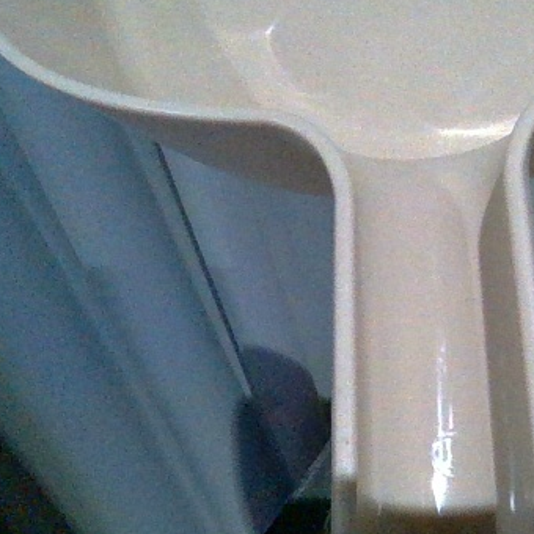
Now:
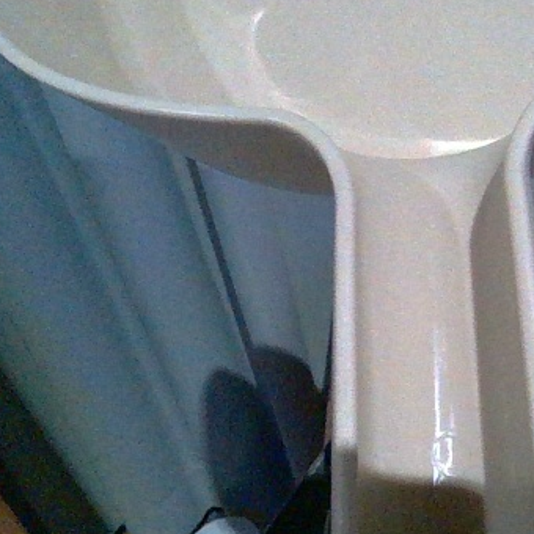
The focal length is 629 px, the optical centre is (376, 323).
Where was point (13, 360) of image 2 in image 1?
[37, 460]
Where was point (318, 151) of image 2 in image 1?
on the gripper
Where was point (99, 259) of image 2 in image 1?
[116, 357]
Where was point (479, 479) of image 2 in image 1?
moved
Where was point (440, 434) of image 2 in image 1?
moved
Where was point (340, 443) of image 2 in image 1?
moved
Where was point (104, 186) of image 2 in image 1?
[116, 290]
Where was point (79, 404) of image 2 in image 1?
[104, 501]
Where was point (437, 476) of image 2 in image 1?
moved
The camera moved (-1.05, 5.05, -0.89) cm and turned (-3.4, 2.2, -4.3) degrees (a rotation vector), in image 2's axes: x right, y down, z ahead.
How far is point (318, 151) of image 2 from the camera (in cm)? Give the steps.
Same point in image 1: it moves with the camera, so can't triangulate
Depth by eye ≈ 9.8 cm
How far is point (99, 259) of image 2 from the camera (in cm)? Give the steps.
Same point in image 1: (116, 357)
Lens distortion: small
Without the rotation = (116, 357) rotated by (3.4, -2.2, 4.3) degrees = (87, 299)
Parallax in y = 299 - 259 = 40 px
Pixels from centre = 299 - 323 = -24 px
Depth = (focal length * move down - pixels from centre * move ahead) / parallax = (629 * 5.05 - (-24) * (-0.89)) / 40 = (3176.45 - 21.36) / 40 = 3155.09 / 40 = 78.9 cm
